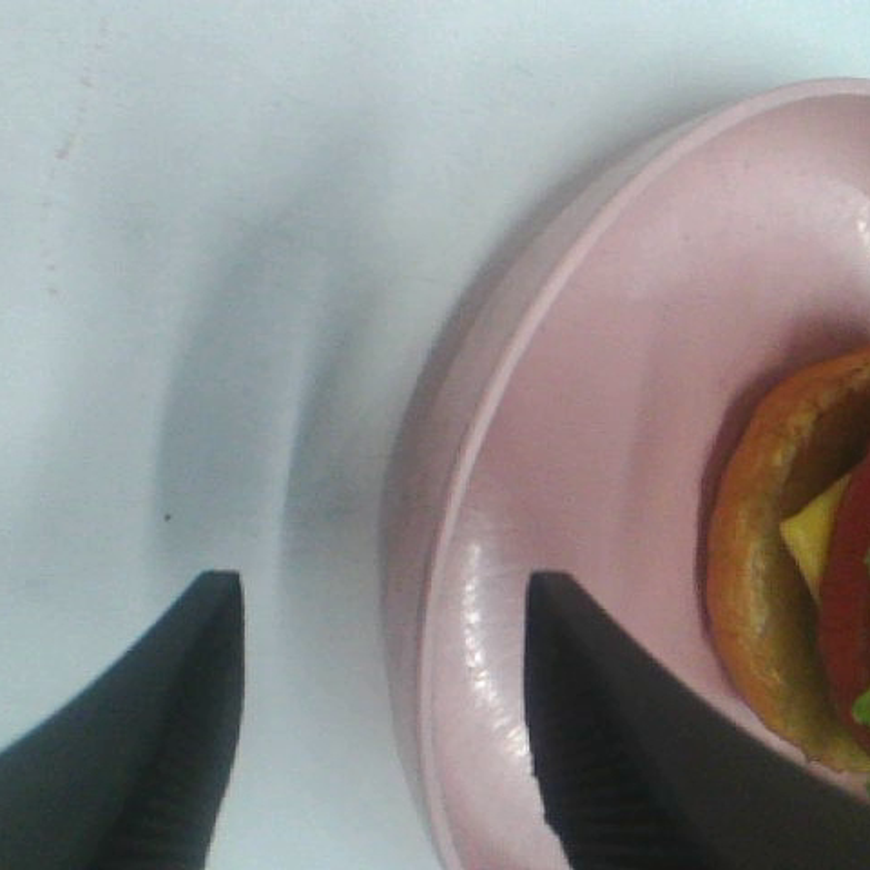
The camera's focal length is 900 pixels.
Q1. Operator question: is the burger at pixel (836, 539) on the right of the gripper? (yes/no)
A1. yes

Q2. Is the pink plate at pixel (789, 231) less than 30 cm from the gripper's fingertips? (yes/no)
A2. yes

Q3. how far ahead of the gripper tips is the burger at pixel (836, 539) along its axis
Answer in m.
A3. roughly 0.055 m

